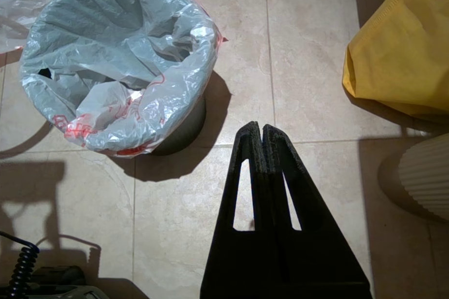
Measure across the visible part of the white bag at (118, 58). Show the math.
Real size ≈ 26.8 cm
Endpoints: (29, 36), (207, 81)
Size in pixels = √((207 − 29)² + (81 − 36)²) = 184 px
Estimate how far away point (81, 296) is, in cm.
40.5
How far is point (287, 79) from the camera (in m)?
0.699
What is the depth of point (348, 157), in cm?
66.9
